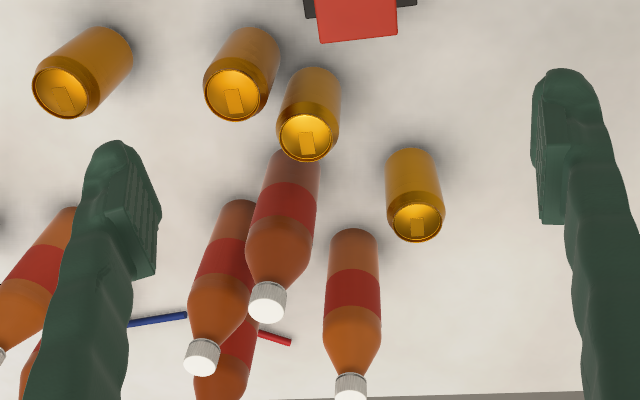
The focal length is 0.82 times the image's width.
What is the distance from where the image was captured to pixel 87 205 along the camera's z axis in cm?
15.1

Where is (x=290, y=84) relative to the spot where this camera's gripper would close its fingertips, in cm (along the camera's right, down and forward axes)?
(-3.5, -10.4, 37.7)

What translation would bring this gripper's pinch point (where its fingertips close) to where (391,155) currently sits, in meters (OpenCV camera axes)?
(0.080, -0.035, 0.447)

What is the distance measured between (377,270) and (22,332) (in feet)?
1.334

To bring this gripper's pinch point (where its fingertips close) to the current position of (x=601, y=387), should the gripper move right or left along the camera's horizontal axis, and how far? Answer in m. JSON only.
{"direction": "right", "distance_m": 0.038}

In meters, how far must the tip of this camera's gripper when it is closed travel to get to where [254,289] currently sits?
0.313

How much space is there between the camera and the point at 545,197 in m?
0.139

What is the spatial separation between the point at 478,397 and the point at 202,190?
1742 mm

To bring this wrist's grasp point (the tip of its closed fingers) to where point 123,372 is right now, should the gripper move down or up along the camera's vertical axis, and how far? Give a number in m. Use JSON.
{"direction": "down", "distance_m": 0.056}

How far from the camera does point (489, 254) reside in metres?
0.716

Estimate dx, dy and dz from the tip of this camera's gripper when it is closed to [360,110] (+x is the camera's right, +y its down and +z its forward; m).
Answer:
(0.042, -0.086, 0.431)

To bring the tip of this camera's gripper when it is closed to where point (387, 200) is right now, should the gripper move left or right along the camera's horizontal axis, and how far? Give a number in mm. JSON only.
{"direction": "right", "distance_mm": 68}

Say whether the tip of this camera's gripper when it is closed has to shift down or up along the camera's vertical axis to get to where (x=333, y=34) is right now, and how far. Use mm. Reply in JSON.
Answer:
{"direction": "up", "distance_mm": 109}

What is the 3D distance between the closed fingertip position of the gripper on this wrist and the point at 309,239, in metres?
0.353

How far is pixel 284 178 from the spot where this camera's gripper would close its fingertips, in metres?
0.402

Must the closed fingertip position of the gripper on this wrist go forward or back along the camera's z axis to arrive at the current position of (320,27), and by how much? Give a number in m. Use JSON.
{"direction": "forward", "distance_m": 0.224}

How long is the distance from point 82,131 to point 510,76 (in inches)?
19.85

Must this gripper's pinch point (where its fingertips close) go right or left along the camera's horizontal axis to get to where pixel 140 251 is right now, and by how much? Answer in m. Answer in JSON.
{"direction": "left", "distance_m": 0.056}

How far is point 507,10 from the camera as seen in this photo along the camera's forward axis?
1.752 feet

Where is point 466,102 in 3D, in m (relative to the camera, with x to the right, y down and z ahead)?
(0.164, -0.109, 0.593)
